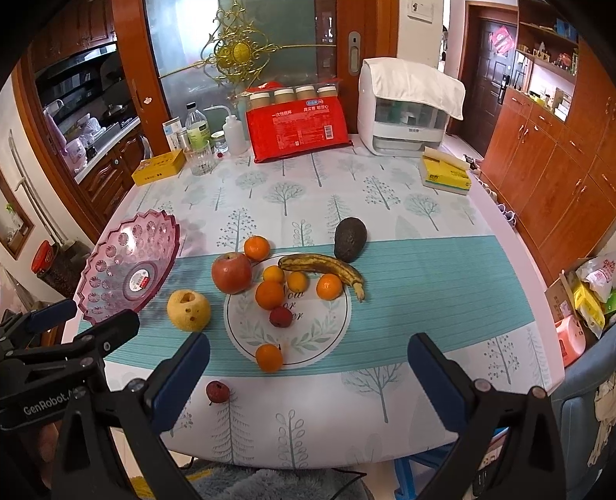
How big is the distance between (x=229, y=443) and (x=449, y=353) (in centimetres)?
34.7

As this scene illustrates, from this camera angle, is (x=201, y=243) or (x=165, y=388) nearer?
(x=165, y=388)

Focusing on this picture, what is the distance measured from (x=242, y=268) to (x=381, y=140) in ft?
1.710

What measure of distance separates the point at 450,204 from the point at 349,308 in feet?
1.265

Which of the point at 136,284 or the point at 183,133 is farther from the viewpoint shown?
the point at 183,133

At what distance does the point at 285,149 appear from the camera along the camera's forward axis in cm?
61.2

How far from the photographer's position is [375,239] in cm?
44.2

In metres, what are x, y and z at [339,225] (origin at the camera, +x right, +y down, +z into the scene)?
(0.055, -0.043, 0.408)

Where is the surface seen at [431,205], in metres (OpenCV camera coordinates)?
(0.290, -0.109, 0.502)

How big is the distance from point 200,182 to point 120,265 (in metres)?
0.317

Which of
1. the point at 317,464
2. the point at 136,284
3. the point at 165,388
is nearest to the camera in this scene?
the point at 165,388

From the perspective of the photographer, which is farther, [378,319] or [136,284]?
[136,284]

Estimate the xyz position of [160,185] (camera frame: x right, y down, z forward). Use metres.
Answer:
(-0.458, -0.209, 0.621)

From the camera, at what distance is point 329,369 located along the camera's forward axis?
0.296 metres

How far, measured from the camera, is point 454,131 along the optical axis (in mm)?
2474

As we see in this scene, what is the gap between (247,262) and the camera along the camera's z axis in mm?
365

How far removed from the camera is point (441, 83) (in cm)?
44.7

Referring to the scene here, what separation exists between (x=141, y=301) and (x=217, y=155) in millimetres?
548

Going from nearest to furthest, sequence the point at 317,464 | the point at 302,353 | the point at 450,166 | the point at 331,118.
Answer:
the point at 317,464
the point at 302,353
the point at 450,166
the point at 331,118

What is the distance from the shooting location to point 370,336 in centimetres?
32.4

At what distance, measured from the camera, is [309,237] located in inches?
17.73

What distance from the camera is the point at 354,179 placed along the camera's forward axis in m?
0.569

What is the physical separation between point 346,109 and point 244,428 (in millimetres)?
848
